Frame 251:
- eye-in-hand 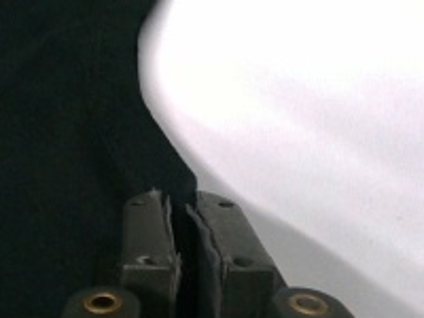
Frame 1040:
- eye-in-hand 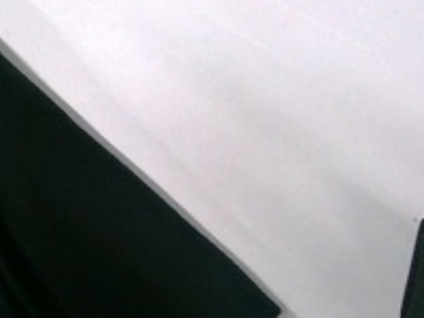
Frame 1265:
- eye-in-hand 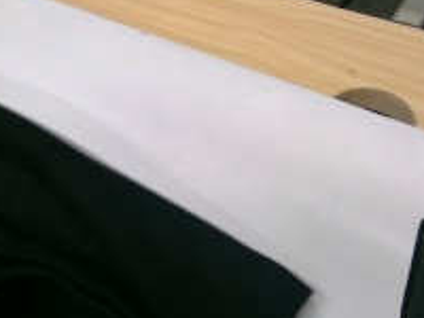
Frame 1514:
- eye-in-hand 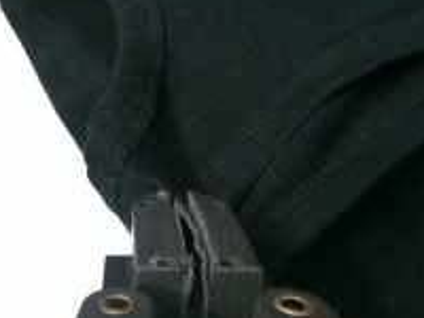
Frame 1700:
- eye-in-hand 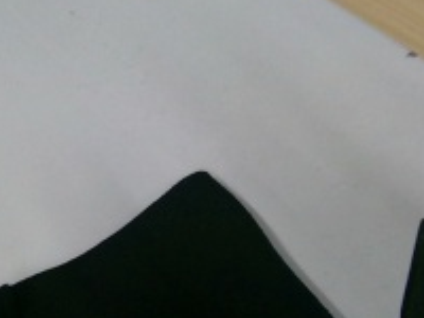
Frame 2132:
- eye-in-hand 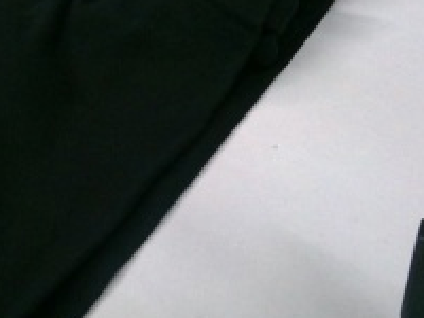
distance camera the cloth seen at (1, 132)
Along the camera's viewing axis, the cloth seen at (1, 132) is 197 mm out.

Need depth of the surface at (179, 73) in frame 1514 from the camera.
From where the picture was taken, the surface at (179, 73) in frame 1514 is about 173 mm away.

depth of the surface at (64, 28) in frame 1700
The surface at (64, 28) in frame 1700 is at a depth of 231 mm.

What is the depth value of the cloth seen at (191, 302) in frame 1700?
The image puts the cloth seen at (191, 302) in frame 1700 at a depth of 149 mm.

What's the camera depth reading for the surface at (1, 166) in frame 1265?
From the lens, the surface at (1, 166) in frame 1265 is about 250 mm away.

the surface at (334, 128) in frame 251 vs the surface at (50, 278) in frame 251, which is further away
Of the surface at (334, 128) in frame 251 and the surface at (50, 278) in frame 251, the more distant from the viewpoint is the surface at (334, 128) in frame 251.

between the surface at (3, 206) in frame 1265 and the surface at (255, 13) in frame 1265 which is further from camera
In terms of distance to the camera, between the surface at (3, 206) in frame 1265 and the surface at (255, 13) in frame 1265 the larger belongs to the surface at (255, 13) in frame 1265.

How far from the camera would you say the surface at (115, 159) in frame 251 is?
The distance between the lens and the surface at (115, 159) in frame 251 is 109 mm.

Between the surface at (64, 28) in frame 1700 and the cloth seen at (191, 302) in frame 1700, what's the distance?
The actual distance between the surface at (64, 28) in frame 1700 and the cloth seen at (191, 302) in frame 1700 is close to 156 mm.

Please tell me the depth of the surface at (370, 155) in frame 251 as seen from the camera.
The surface at (370, 155) in frame 251 lies at roughly 131 mm from the camera.

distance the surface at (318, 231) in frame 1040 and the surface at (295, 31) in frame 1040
The surface at (318, 231) in frame 1040 and the surface at (295, 31) in frame 1040 sit about 82 mm from each other.

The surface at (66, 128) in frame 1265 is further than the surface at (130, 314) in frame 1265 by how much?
Seen from the camera, the surface at (66, 128) in frame 1265 lies further off than the surface at (130, 314) in frame 1265 by about 74 mm.

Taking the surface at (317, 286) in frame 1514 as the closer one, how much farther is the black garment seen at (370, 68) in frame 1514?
The depth offset of the black garment seen at (370, 68) in frame 1514 relative to the surface at (317, 286) in frame 1514 is 24 mm.

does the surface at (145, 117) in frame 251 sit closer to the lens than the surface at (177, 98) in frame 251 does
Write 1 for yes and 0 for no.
1

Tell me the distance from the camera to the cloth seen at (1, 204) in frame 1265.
Judging by eye, the cloth seen at (1, 204) in frame 1265 is 235 mm from the camera.

